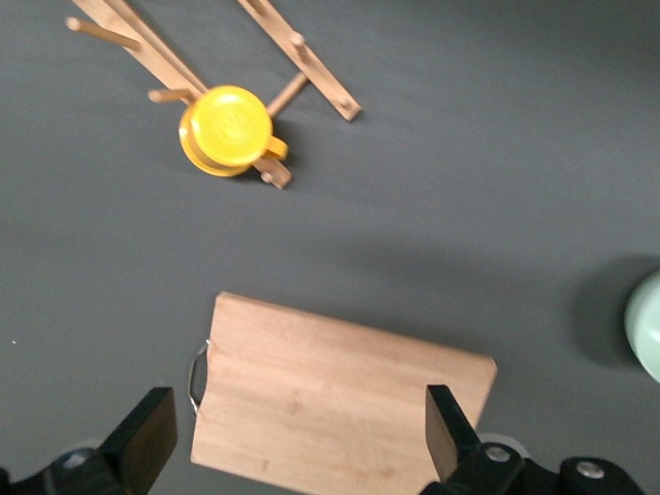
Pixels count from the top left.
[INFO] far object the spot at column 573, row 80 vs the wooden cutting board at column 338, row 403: wooden cutting board at column 338, row 403
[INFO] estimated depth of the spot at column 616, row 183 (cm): 44.1
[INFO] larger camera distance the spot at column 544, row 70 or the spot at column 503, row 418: spot at column 503, row 418
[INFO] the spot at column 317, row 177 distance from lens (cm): 46.7
